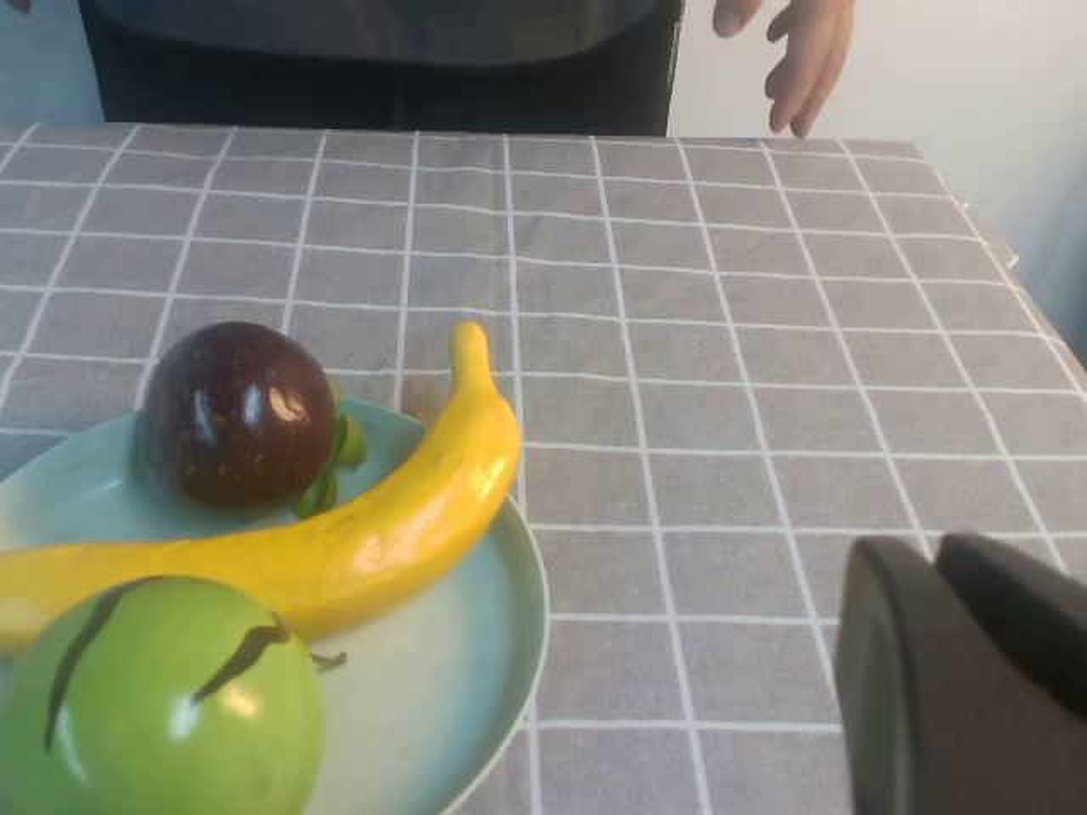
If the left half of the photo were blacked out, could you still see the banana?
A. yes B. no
B
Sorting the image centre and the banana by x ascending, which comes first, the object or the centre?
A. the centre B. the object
B
